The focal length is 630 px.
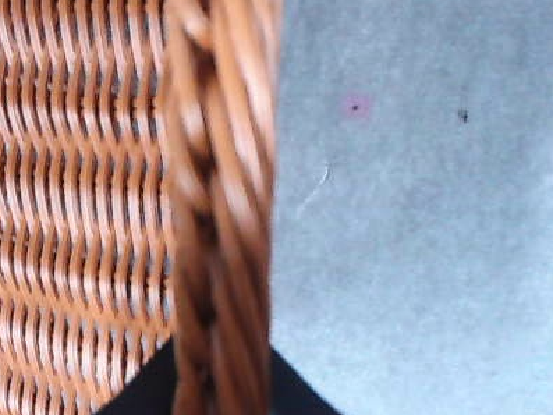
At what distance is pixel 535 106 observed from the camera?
221mm

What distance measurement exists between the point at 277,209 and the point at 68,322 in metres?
0.095

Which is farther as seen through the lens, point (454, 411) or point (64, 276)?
point (454, 411)

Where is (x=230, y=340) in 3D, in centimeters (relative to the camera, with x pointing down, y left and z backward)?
(1.8, 0.6, -8.6)

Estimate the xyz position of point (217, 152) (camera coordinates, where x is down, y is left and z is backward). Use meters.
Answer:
(-0.007, 0.008, -0.084)

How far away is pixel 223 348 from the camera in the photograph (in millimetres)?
86

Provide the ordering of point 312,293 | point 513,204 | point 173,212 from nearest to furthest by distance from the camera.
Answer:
point 173,212
point 513,204
point 312,293

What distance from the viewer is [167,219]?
0.170m

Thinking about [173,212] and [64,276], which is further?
[64,276]

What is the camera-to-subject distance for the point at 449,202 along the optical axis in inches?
9.16

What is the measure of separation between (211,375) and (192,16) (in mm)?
48

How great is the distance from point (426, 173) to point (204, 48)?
0.536 feet

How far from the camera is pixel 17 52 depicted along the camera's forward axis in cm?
18.3

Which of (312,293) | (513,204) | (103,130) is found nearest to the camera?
(103,130)

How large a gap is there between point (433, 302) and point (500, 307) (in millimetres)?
23

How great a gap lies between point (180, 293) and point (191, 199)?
0.013m

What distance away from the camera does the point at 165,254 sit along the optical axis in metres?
0.171

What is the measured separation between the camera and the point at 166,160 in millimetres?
164

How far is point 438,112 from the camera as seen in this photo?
0.228 meters

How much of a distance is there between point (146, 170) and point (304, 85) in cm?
8.8

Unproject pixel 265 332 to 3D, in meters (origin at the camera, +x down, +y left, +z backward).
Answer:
(0.018, 0.002, -0.089)

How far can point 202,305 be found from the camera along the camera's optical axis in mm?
86
